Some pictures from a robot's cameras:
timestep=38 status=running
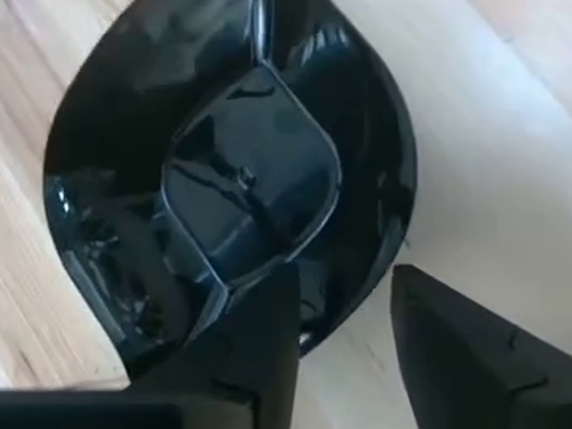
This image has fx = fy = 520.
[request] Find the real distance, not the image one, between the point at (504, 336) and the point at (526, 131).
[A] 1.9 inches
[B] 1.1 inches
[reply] A
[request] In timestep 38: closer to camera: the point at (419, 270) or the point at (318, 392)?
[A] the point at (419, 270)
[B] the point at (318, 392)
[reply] A
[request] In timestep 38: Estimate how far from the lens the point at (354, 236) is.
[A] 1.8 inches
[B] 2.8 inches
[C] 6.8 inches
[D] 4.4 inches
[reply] D
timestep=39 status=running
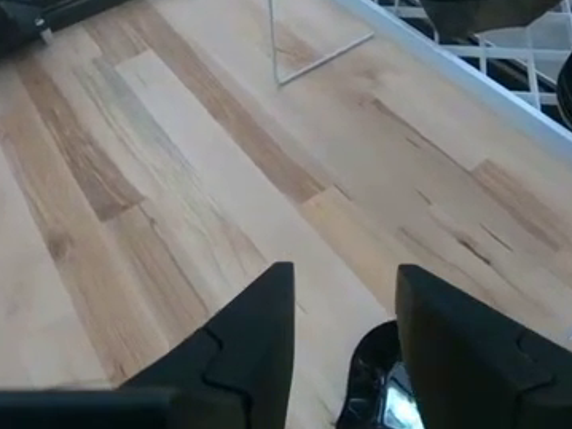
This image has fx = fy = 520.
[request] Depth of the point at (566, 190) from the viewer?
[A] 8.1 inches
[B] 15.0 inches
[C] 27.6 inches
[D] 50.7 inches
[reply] B
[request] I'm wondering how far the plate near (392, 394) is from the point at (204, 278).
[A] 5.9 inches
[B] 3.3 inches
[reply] A
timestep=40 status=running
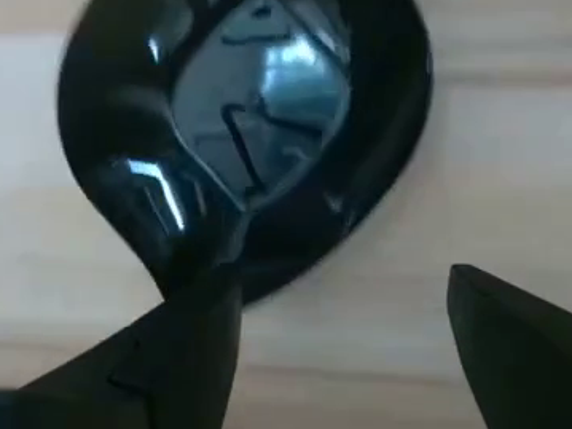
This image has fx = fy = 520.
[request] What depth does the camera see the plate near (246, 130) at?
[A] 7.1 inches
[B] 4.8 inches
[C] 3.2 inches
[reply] B
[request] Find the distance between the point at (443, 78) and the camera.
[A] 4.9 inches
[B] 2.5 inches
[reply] A
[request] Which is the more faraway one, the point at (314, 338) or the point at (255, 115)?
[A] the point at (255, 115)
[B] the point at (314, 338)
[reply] B
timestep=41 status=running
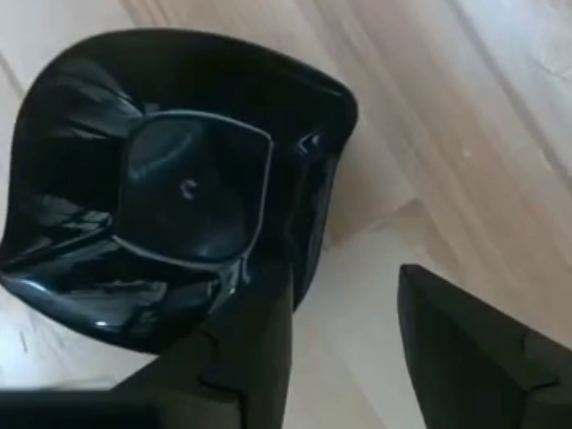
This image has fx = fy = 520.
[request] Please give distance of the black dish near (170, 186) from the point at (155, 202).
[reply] 0.2 inches.
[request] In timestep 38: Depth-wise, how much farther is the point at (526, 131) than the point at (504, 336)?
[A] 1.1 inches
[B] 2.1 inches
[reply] A
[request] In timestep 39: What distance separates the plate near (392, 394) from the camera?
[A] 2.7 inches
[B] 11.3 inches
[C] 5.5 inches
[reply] B
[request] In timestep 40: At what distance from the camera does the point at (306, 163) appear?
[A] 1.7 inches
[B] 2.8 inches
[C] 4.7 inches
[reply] C
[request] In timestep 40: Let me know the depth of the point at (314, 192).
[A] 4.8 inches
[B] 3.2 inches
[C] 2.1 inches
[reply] A
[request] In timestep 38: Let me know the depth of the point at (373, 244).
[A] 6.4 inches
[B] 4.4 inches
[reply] B
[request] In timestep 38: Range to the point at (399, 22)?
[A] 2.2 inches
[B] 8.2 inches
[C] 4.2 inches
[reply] C
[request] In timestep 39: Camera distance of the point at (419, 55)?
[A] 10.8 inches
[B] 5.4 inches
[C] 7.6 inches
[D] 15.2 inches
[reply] A
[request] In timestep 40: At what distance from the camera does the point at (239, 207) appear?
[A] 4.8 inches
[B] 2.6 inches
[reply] A
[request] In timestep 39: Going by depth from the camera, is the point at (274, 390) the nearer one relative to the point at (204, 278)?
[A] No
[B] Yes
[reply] B
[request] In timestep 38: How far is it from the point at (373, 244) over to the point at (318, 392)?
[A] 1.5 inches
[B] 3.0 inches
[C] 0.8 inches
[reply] A
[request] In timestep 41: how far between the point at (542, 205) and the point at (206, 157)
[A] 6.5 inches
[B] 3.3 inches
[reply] B
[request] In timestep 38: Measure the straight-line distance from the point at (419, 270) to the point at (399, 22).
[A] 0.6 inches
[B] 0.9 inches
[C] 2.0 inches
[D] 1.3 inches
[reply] C
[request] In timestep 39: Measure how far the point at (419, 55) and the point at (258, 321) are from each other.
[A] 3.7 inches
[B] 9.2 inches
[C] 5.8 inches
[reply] B
